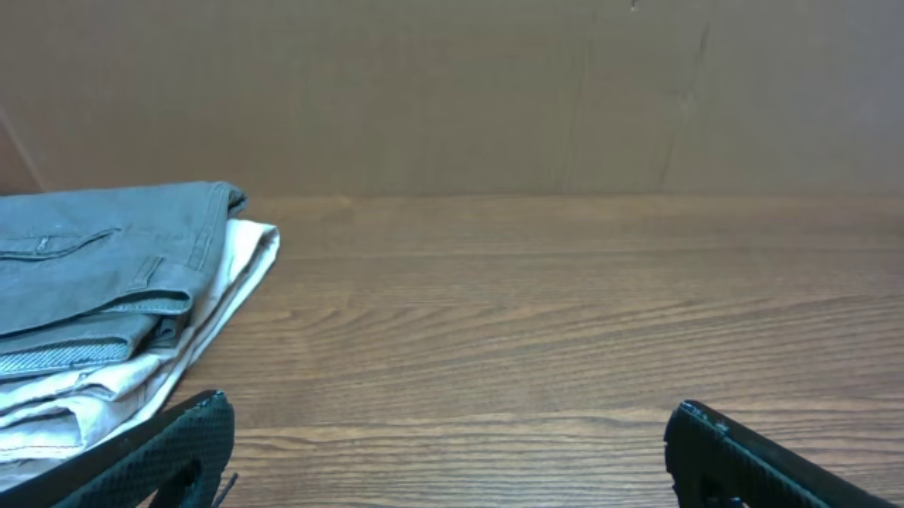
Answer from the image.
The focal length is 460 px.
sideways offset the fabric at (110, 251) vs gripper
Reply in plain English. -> Roughly 241mm left.
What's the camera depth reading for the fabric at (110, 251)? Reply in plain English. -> About 319mm.
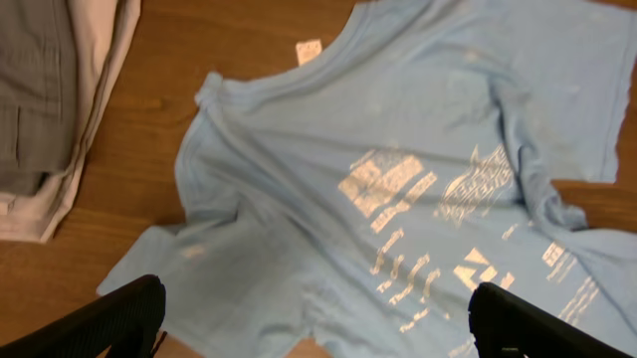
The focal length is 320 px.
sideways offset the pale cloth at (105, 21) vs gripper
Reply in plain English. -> Roughly 189mm left.
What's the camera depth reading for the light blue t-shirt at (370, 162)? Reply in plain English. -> About 346mm.
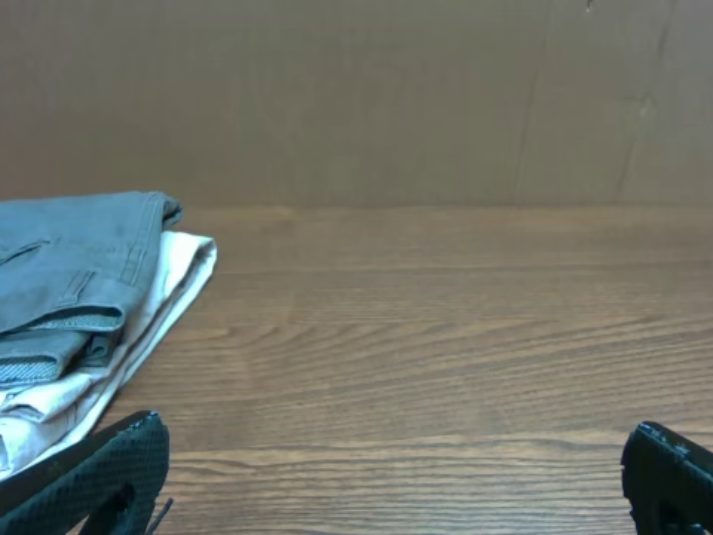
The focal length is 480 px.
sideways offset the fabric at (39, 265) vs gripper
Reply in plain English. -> Roughly 242mm left.
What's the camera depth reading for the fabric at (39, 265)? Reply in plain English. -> About 320mm.
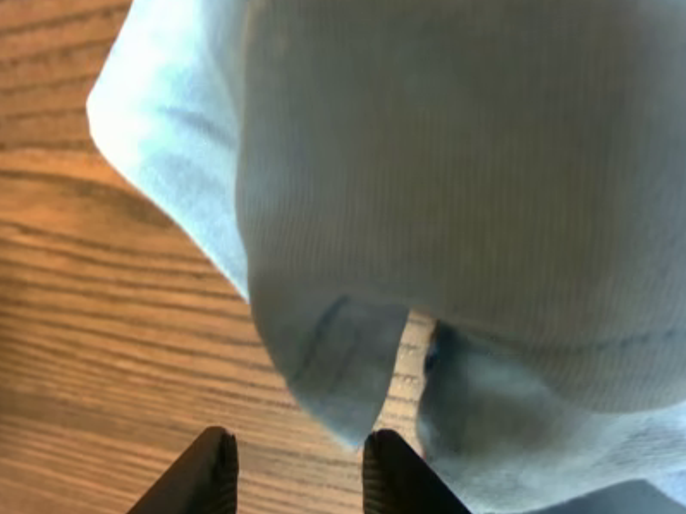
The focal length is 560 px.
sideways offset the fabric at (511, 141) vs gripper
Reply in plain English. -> Roughly 36mm right.
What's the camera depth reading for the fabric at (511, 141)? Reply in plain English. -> About 93mm.
